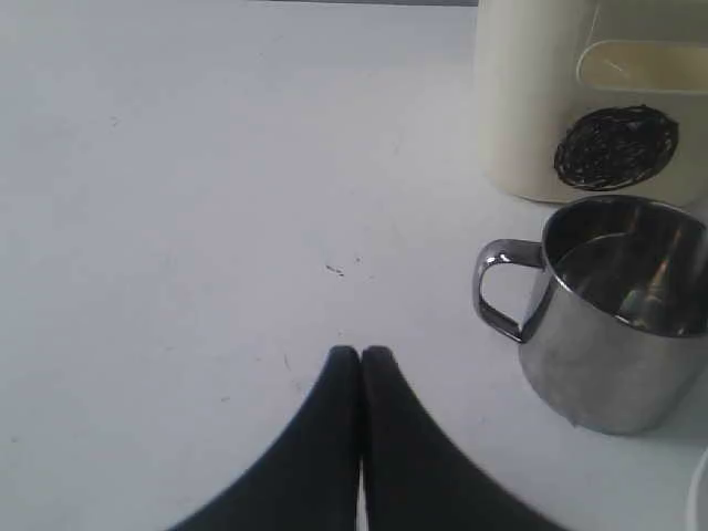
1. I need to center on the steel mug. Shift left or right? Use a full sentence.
To grasp the steel mug, the jaws have to slide right.
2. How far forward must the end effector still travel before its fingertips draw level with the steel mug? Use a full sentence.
The along-axis distance from the fingertips to the steel mug works out to 7.9 centimeters.
